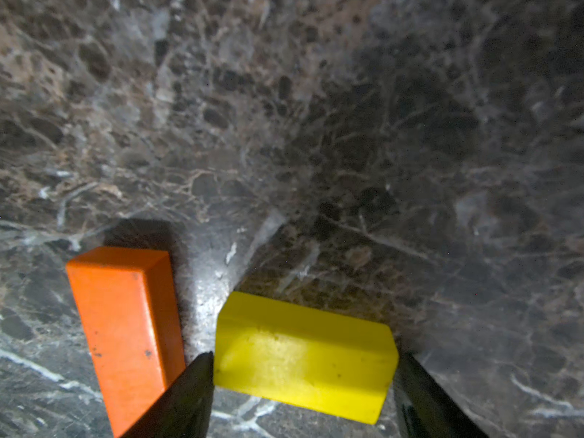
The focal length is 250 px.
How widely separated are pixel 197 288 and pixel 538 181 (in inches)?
4.62

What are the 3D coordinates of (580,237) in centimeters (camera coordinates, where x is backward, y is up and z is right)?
(-7.1, -0.5, 8.8)

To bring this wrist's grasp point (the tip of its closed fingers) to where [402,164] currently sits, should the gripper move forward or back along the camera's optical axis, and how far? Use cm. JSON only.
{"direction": "back", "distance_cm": 2.1}

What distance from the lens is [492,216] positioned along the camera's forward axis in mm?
74

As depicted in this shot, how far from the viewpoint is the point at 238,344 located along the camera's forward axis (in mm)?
82

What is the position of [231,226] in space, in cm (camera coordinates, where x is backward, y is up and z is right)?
(-8.7, -0.3, -2.1)

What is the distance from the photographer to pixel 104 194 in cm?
9.0

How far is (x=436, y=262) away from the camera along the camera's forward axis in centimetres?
8.0

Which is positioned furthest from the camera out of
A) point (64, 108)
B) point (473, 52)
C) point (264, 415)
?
point (264, 415)

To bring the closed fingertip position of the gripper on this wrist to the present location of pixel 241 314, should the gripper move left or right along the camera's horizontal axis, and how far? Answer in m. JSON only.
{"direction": "left", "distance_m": 0.021}

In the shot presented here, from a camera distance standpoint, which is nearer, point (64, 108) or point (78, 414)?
point (64, 108)

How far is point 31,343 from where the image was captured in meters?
0.12

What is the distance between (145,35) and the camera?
0.241 ft

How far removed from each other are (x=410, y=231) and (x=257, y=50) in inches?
2.69

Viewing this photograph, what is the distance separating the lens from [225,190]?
0.274 ft

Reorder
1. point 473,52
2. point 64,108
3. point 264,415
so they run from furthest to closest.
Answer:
point 264,415 → point 64,108 → point 473,52

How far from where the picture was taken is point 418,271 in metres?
0.08

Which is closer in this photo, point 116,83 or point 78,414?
point 116,83

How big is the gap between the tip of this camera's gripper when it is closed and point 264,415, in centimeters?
4.0

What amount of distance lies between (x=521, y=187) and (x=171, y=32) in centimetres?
11.0

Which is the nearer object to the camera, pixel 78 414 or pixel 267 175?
pixel 267 175

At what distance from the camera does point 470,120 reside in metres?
0.07

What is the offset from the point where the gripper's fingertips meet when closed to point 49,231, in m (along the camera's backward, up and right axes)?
(-0.005, 0.048, -0.098)

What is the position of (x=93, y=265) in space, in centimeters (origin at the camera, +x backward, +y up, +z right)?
(-8.3, -1.4, -6.6)

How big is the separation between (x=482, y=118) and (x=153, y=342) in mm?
124

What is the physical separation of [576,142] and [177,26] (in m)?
0.12

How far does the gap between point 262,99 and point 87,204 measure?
75 millimetres
